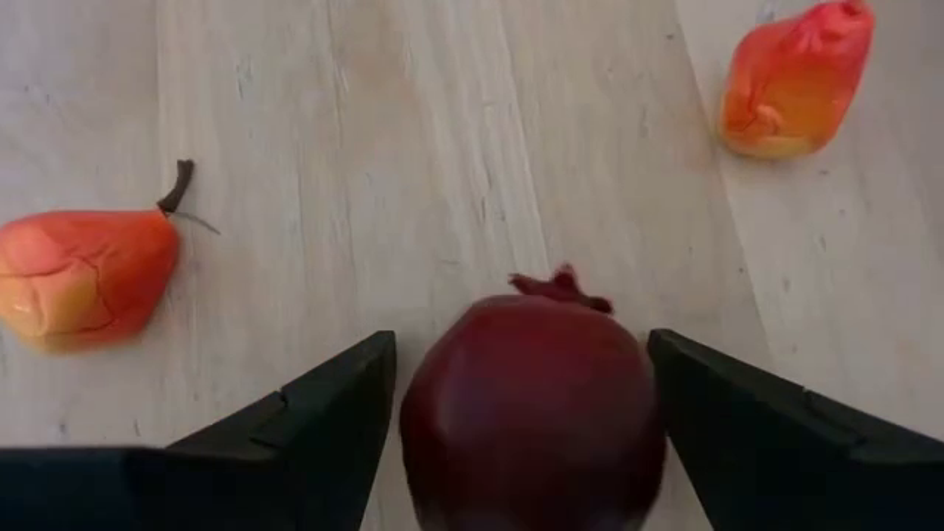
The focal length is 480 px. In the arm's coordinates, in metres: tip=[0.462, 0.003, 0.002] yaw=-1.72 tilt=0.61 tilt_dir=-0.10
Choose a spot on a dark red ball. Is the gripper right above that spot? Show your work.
Dark red ball: at (533, 406)
Going straight down, the gripper lands at: (520, 349)
Gap right in the image: about 0.001 m
Gap up in the image: about -0.012 m
Image right, in the arm's axes = (cos(yaw), sin(yaw)) = (cos(-1.72), sin(-1.72)) = (-0.149, -0.989)
Image up, in the arm's axes = (-sin(yaw), cos(yaw)) = (0.989, -0.149)
Move = gap right * image right + gap up * image up = 0.001 * (-0.149, -0.989) + (-0.012) * (0.989, -0.149) = (-0.012, 0.001) m
Goal = tip + move = (0.462, 0.003) + (-0.012, 0.001) = (0.450, 0.004) m
Length of the move = sqrt((-0.012)^2 + 0.001^2) = 0.012 m
Lined up (within 0.02 m)? 0.012 < 0.02, so yes
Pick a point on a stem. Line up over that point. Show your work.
Stem: at (180, 183)
Going straight down, the gripper lands at: (520, 349)
Gap right in the image: about -0.083 m
Gap up in the image: about 0.039 m
Image right, in the arm's axes = (cos(yaw), sin(yaw)) = (cos(-1.72), sin(-1.72)) = (-0.149, -0.989)
Image up, in the arm's axes = (-sin(yaw), cos(yaw)) = (0.989, -0.149)
Move = gap right * image right + gap up * image up = -0.083 * (-0.149, -0.989) + 0.039 * (0.989, -0.149) = (0.051, 0.076) m
Goal = tip + move = (0.462, 0.003) + (0.051, 0.076) = (0.513, 0.079) m
Length of the move = sqrt(0.051^2 + 0.076^2) = 0.092 m
Lined up already (within 0.02 m)? 0.092 >= 0.02, so no
